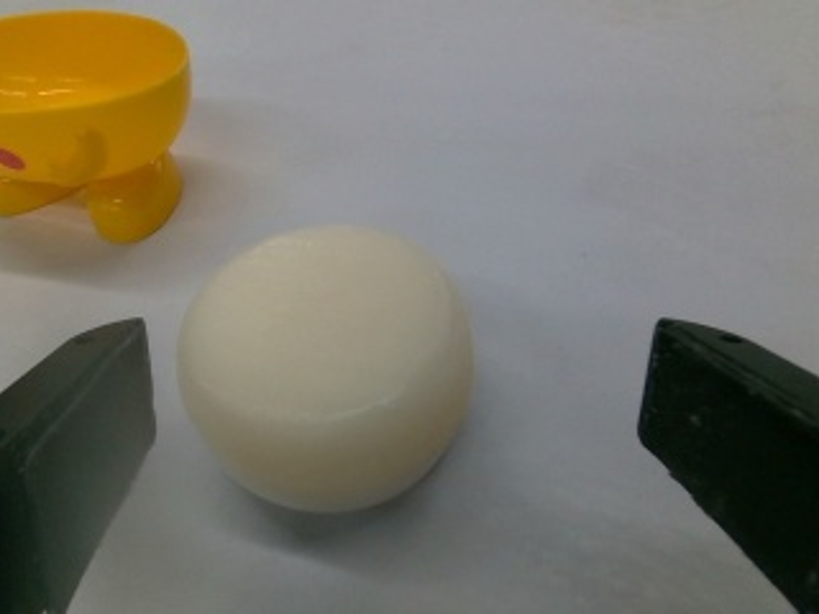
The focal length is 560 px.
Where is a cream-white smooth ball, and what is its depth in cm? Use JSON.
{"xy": [328, 351], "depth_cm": 11.2}
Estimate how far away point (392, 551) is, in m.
0.121
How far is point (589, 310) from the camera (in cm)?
15.9
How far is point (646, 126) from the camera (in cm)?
21.5
